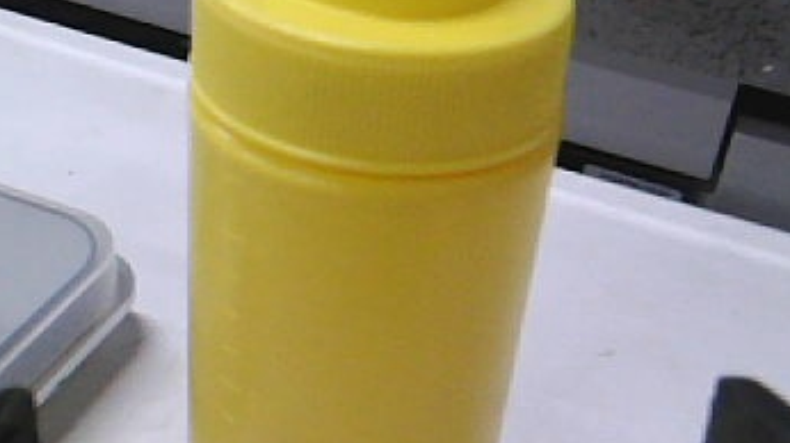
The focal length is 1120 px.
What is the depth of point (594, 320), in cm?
36.5
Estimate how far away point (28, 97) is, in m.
0.45
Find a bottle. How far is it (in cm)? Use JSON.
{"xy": [382, 37], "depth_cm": 15.5}
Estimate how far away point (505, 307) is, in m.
0.19
